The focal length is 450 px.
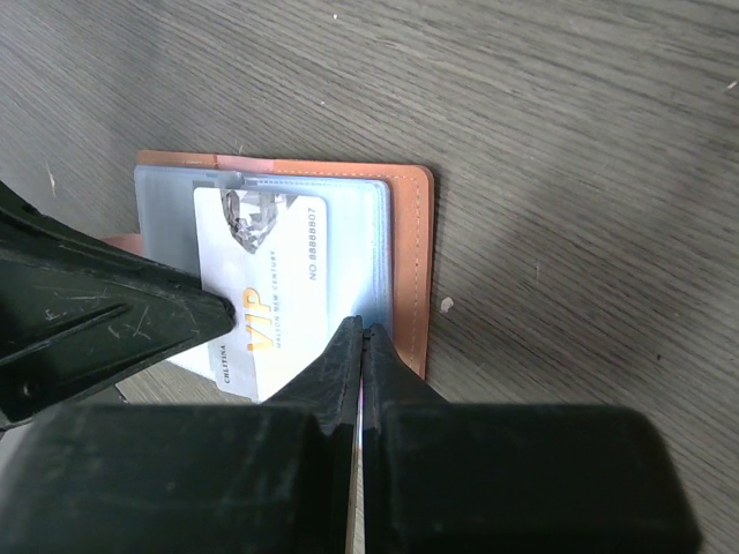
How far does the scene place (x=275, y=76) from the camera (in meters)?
0.16

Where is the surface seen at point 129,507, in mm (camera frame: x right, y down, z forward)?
(-16, 15, 30)

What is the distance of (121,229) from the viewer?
0.24 m

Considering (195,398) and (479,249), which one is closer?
(479,249)

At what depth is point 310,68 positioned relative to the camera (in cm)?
14.9

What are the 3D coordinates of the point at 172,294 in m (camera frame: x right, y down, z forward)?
(-0.072, 0.007, 0.163)

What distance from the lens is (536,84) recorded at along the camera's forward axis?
0.361ft

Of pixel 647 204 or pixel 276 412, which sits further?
pixel 647 204

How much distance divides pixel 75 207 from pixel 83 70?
3.19 inches

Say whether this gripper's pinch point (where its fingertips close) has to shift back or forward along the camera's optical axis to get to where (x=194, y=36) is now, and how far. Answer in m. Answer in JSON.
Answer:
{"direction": "forward", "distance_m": 0.029}

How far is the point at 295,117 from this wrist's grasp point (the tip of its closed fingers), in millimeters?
78

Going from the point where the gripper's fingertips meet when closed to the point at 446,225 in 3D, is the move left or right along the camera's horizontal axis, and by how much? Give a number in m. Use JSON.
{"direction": "right", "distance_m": 0.025}

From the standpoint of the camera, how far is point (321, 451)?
0.146 feet

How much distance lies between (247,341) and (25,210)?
9.3 cm

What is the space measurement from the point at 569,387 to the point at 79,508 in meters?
0.12

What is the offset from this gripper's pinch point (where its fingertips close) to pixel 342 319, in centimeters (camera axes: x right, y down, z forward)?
(-0.7, -0.4, 0.2)

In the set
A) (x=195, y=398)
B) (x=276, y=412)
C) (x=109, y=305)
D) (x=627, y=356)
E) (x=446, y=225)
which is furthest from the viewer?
(x=195, y=398)

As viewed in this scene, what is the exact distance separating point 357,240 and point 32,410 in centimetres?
12.7

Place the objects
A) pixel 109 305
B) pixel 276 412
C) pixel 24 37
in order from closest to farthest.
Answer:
pixel 276 412 → pixel 109 305 → pixel 24 37

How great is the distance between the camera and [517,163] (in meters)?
0.12

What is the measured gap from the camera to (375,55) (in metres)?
0.13

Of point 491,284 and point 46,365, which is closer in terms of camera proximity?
point 491,284

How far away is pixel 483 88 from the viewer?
118 mm

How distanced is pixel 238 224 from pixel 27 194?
24.4 cm

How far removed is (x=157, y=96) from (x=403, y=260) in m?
0.14

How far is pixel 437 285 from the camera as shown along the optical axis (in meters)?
0.14

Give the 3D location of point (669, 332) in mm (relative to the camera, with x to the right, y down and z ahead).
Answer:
(70, 13, 105)
